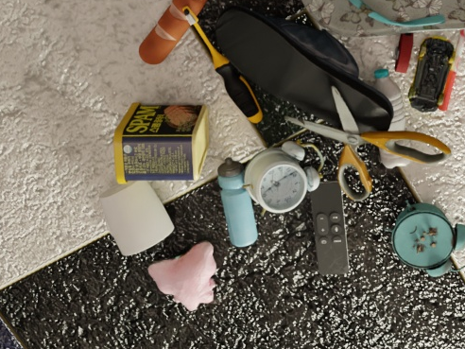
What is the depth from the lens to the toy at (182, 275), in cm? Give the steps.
Edges: (149, 274), (213, 246)
Real size across the line of sight ≈ 10.2 cm
Apparent size = √((213 − 149)² + (274 − 246)²) = 70 px
Focal length ≈ 870 px
Depth = focal length × real size ÷ apparent size = 870 × 10.2 ÷ 70 = 126.8 cm
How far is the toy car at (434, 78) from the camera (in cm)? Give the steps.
Edges: (442, 37), (424, 111)
Real size across the line of sight ≈ 10.4 cm
Apparent size = √((442 − 424)² + (111 − 37)²) = 76 px
Depth = focal length × real size ÷ apparent size = 870 × 10.4 ÷ 76 = 119.1 cm
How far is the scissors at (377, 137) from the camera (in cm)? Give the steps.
Edges: (287, 117), (450, 154)
Real size across the line of sight ≈ 22.4 cm
Apparent size = √((450 − 287)² + (154 − 117)²) = 167 px
Depth = focal length × real size ÷ apparent size = 870 × 22.4 ÷ 167 = 116.7 cm
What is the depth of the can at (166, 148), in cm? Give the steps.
Edges: (113, 142), (208, 142)
Real size across the line of sight ≈ 12.8 cm
Apparent size = 208 − 113 = 95 px
Depth = focal length × real size ÷ apparent size = 870 × 12.8 ÷ 95 = 117.2 cm
